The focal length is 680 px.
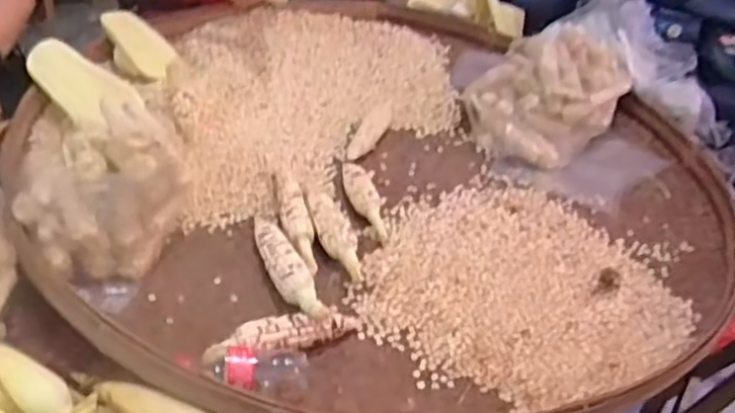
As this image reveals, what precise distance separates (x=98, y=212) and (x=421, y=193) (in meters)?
0.580

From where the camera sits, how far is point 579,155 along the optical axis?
61.84 inches

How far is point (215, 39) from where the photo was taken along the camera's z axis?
156.0 cm

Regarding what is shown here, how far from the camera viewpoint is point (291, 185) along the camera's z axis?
1146mm

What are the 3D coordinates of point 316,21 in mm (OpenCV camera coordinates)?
(-133, -450, 1725)

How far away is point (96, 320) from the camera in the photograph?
31.47 inches

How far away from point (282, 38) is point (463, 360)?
96.3 cm

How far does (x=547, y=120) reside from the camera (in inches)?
57.20

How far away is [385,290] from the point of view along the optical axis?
1035mm

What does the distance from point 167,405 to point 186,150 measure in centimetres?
56.1

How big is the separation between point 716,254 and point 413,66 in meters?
0.772

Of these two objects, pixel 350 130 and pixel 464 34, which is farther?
pixel 464 34

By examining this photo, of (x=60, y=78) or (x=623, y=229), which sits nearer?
(x=60, y=78)

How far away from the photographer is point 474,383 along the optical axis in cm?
93.6

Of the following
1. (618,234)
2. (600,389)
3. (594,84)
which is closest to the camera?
(600,389)

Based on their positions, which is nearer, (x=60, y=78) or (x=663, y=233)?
(x=60, y=78)

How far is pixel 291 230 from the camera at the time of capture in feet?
3.479

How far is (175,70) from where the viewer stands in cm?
125.4

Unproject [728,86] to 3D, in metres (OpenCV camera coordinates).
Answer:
(0.790, -0.258, 1.648)

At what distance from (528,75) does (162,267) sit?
87.9 cm

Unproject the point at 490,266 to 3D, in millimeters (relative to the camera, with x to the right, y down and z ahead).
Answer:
(192, 99, 1114)

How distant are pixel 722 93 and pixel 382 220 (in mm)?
939

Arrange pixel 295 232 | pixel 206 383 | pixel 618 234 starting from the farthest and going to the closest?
1. pixel 618 234
2. pixel 295 232
3. pixel 206 383
